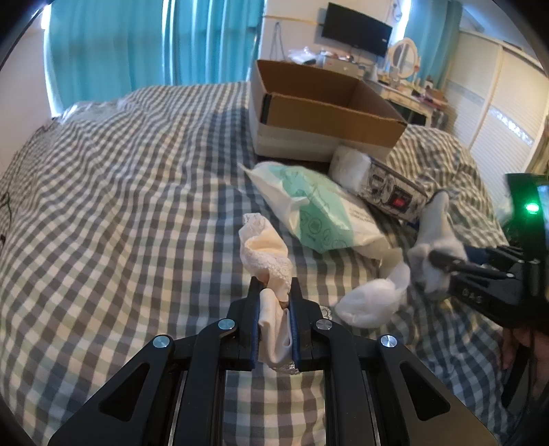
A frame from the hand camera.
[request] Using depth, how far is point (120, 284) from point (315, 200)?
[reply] approximately 177 millimetres
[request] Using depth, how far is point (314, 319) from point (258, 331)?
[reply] approximately 24 millimetres
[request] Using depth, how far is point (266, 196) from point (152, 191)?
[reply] approximately 152 millimetres
